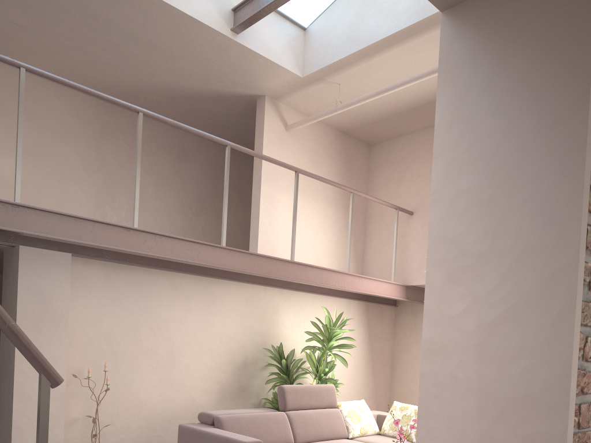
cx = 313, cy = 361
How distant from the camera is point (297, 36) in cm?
558

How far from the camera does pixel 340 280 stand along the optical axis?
6.01m

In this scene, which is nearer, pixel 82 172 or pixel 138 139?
pixel 138 139

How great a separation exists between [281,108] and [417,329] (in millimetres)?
3461

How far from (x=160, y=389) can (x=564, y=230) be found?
15.3 feet

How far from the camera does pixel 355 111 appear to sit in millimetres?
6390

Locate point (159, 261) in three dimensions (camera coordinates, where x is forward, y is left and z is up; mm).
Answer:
(5167, 1523, 990)

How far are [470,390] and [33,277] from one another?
4.03 metres

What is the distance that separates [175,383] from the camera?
5.38 m

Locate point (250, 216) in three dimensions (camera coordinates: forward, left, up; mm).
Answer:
(8165, 984, 2267)

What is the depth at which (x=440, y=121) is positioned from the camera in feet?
4.50

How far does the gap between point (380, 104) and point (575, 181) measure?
5.72m

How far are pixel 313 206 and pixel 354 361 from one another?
217cm

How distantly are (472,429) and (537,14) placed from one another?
0.97 m

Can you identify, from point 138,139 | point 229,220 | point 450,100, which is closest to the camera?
point 450,100

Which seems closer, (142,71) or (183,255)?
(183,255)

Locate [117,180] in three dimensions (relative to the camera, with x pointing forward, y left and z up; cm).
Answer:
(668, 250, 230)

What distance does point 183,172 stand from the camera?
733 centimetres

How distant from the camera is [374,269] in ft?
24.1

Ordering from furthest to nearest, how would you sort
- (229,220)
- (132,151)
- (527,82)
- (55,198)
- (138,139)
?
1. (229,220)
2. (132,151)
3. (55,198)
4. (138,139)
5. (527,82)

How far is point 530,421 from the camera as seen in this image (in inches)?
46.7

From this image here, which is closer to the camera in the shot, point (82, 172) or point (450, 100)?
point (450, 100)

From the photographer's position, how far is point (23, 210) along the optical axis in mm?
3687
